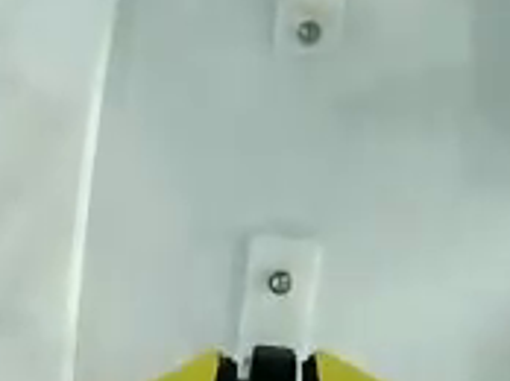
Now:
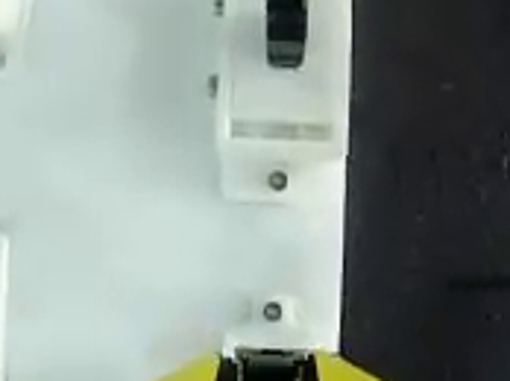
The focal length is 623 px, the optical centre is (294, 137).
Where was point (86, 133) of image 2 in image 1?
[421, 128]
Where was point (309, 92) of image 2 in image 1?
out of view
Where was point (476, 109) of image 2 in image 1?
out of view
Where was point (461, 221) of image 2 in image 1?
out of view
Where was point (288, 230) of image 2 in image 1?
out of view
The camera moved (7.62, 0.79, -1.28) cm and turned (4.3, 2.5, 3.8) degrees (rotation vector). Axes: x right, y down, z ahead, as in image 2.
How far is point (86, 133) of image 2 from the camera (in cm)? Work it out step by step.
Same point in image 1: (421, 128)
Lens distortion: too large to triangulate
Estimated depth ~ 15.3 cm
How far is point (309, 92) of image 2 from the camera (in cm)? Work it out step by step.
Same point in image 1: out of view, so can't triangulate
Estimated depth ~ 13.7 cm
